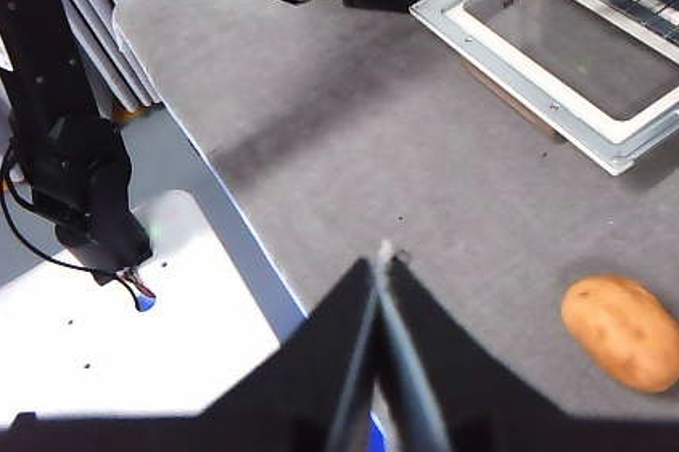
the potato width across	0.059 meters
